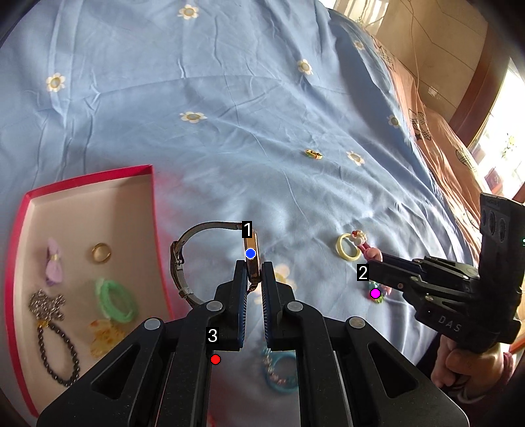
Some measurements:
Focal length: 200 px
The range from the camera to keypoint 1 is 116 mm.
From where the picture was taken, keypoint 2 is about 201 mm away.
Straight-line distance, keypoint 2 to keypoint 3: 193 mm.
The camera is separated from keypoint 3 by 137 mm.
